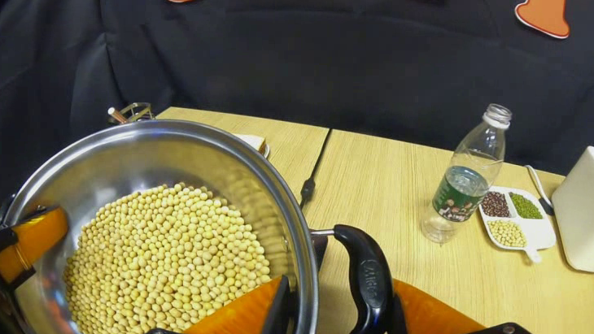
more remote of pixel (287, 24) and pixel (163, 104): Pixel (163, 104).
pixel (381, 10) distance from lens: 42 cm.
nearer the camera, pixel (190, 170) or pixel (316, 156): Pixel (190, 170).
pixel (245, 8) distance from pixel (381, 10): 30 cm.
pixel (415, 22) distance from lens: 42 cm.
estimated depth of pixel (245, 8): 49 cm.
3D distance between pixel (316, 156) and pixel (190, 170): 29 cm.
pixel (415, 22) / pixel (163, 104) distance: 76 cm.
